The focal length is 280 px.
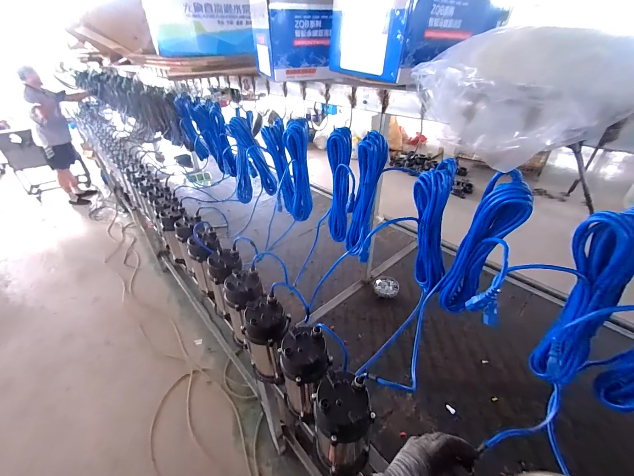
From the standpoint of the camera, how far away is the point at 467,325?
0.958 m

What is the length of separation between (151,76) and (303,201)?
1.824 m

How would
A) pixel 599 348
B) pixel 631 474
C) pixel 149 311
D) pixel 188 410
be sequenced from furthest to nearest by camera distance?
pixel 149 311, pixel 188 410, pixel 599 348, pixel 631 474

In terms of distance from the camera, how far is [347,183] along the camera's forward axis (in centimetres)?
79.8

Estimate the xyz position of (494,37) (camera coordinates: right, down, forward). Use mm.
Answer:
(249, -280, 386)

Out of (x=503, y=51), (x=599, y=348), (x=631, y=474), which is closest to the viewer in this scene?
(x=503, y=51)

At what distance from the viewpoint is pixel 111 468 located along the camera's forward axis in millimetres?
1350

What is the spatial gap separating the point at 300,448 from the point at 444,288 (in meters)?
1.077

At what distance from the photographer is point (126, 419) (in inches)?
59.50

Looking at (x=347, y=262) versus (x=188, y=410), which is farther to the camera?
(x=188, y=410)

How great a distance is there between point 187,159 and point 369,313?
2.279 metres

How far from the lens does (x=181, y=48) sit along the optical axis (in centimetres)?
109.6

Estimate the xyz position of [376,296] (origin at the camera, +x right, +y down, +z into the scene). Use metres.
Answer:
(0.249, 0.244, 1.153)

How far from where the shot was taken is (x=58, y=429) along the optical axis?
1579 millimetres

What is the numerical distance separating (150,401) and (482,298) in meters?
1.811

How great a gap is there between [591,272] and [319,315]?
78.1 cm

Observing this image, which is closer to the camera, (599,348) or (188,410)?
(599,348)

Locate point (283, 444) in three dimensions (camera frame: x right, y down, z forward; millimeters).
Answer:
(-158, 982, 1314)

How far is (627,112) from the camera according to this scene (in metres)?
0.305

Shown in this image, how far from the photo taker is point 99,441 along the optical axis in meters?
1.463

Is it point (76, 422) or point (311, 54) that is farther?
point (76, 422)

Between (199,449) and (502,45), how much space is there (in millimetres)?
1842

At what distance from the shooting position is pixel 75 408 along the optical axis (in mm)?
1642
